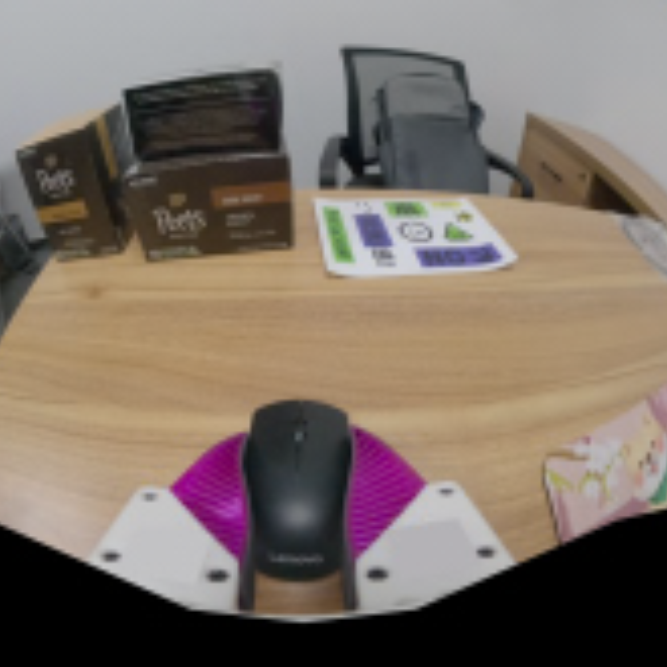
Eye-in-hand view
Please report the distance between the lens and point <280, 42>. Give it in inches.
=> Point <280, 42> sits about 39.6 inches away.
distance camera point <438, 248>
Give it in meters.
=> 0.339 meters from the camera.
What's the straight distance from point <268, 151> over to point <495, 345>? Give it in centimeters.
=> Somewhere around 24.1 centimeters.
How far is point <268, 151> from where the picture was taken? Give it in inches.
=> Somewhere near 10.2 inches.
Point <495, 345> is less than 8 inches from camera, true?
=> No.
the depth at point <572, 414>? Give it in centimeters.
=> It's about 21.9 centimeters away.
